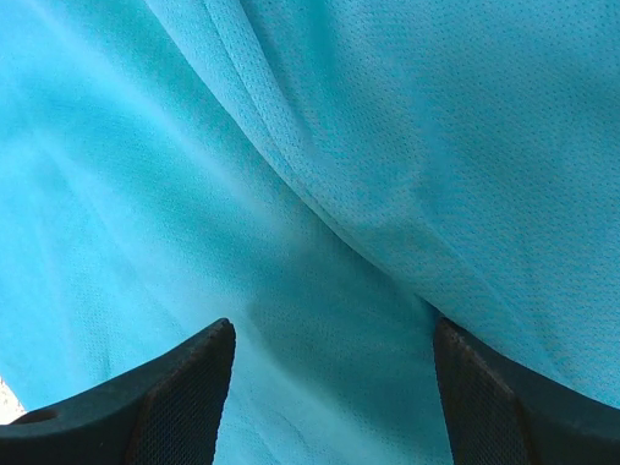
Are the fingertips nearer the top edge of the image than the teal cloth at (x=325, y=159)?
no
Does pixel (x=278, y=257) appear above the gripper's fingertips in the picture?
yes
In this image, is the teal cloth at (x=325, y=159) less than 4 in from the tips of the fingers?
yes
